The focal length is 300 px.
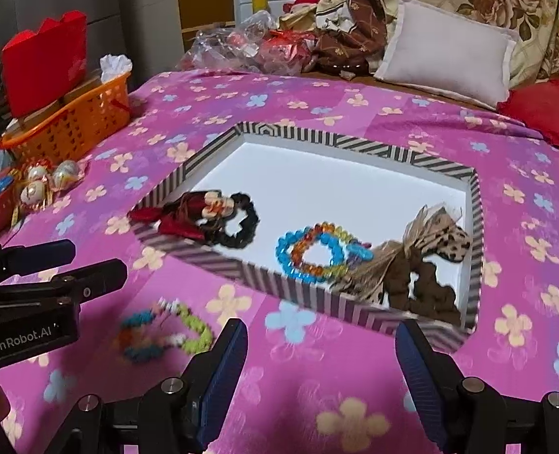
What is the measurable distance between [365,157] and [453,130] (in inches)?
9.03

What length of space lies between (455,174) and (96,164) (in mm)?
560

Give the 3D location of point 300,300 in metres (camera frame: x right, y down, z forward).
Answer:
(0.015, 0.056, 0.226)

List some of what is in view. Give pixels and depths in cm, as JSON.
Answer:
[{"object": "orange basket", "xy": [73, 126], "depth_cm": 47.5}, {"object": "black scrunchie", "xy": [248, 228], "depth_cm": 29.3}, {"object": "striped-rim box", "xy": [264, 274], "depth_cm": 22.3}, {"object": "raffia bow", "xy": [385, 265], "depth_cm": 22.6}]

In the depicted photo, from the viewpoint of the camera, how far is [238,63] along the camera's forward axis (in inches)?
34.74

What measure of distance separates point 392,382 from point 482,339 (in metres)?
0.086

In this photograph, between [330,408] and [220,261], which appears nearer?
[330,408]

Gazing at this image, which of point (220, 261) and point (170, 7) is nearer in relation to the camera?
point (220, 261)

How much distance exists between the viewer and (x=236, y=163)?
1.321 feet

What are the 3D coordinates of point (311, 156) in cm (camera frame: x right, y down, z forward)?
(4.1, -9.4, 39.7)

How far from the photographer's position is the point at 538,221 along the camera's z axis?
28.0 centimetres

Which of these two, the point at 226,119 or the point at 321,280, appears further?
the point at 226,119

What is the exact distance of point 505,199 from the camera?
314 millimetres

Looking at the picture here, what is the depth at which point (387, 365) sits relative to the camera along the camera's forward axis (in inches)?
7.49

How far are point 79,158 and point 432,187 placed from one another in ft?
2.094

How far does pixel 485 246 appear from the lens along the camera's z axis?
0.261 m

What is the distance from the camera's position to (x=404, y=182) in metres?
0.342

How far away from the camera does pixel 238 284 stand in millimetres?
258
